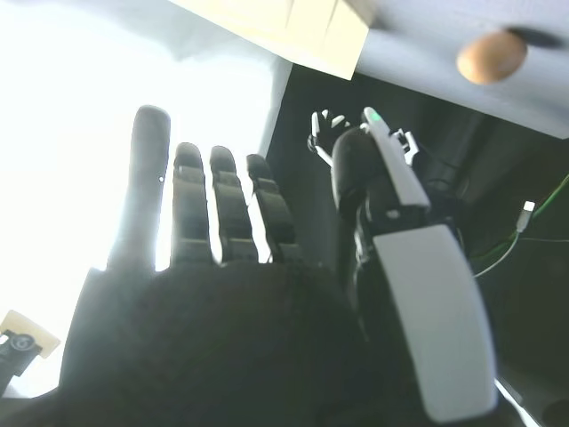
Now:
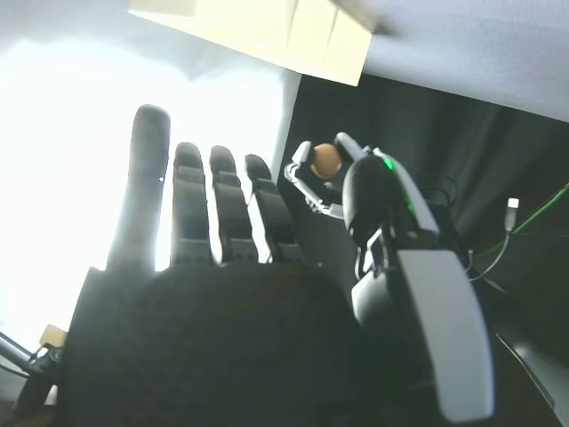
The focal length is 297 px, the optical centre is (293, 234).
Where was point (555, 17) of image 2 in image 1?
[554, 21]
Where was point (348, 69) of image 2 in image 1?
[343, 63]
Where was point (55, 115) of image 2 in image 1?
[29, 85]
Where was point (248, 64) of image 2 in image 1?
[239, 50]
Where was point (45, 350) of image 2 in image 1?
[6, 337]
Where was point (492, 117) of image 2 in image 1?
[475, 125]
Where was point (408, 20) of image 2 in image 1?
[408, 15]
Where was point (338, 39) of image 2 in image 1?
[336, 29]
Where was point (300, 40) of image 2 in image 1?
[298, 24]
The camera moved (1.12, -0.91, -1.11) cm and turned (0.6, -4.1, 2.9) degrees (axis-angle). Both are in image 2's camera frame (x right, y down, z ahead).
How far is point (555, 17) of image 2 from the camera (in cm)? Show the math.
Same point in image 1: (554, 21)
Lens distortion: too large to triangulate
Depth: about 26.0 cm
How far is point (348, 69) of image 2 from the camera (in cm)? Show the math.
Same point in image 1: (343, 63)
Lens distortion: small
Corrected for the turn = (343, 63) rotated by (-0.6, 4.1, -2.9) degrees = (356, 62)
Disparity in x = 356 - 348 = 8 px, too small to triangulate
Depth: about 49.2 cm
